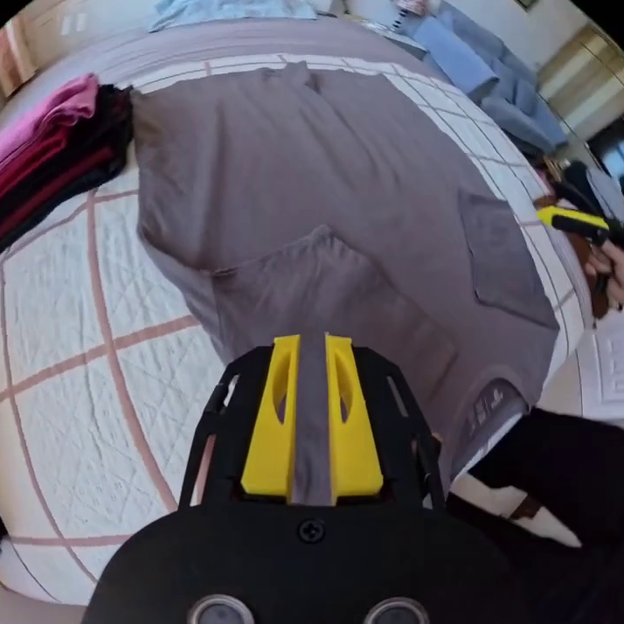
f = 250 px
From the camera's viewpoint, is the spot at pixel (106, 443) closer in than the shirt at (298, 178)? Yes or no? Yes.
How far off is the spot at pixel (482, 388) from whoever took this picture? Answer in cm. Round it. It's about 30 cm away.
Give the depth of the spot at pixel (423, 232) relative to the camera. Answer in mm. 357 mm.
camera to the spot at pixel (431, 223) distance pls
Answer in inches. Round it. Somewhere near 15 in.
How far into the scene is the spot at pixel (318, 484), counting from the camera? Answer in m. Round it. Approximately 0.22 m.
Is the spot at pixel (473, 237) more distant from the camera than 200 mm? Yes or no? Yes.
